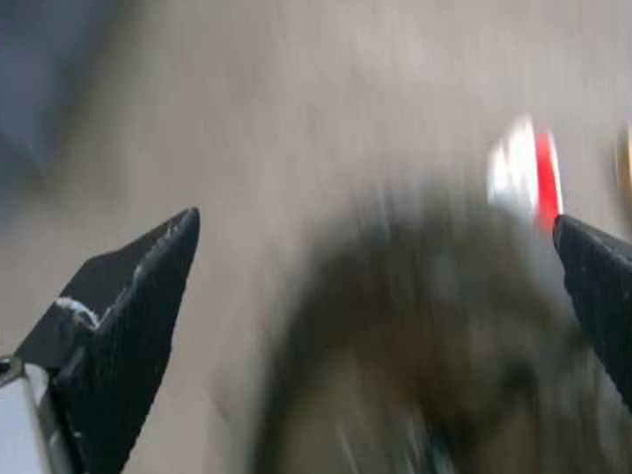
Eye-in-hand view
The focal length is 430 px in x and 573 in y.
**Question:** What depth would a depth sensor at the camera report for the spot at (153, 168)? Answer in a sentence.
**Answer:** The camera is separated from the spot at (153, 168) by 0.559 meters.

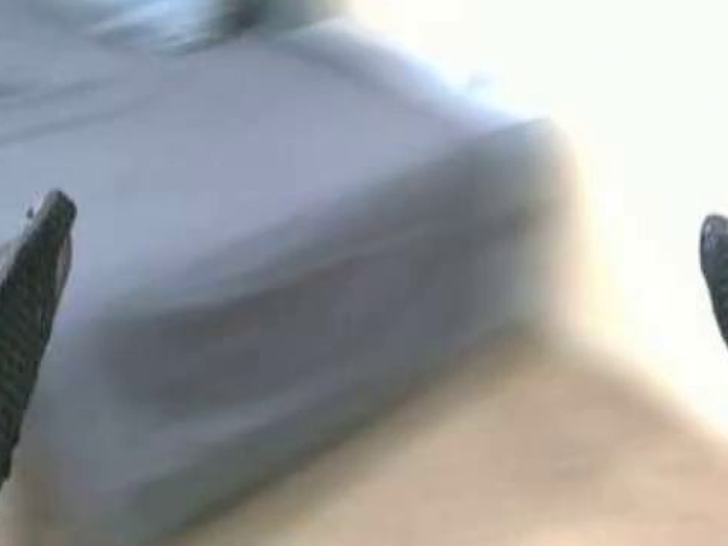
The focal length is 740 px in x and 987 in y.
**Question:** What depth would a depth sensor at the camera report for the spot at (290, 338)? Answer in a sentence.
**Answer:** The camera is separated from the spot at (290, 338) by 0.821 meters.

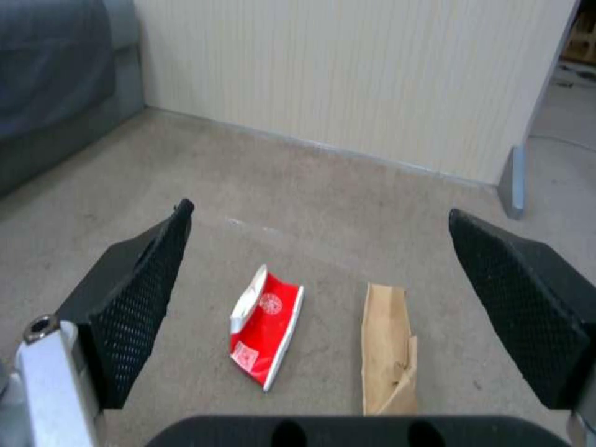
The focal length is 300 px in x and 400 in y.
**Question:** What depth would a depth sensor at the camera report for the spot at (184, 380)? Answer in a sentence.
**Answer:** The camera is separated from the spot at (184, 380) by 0.440 meters.

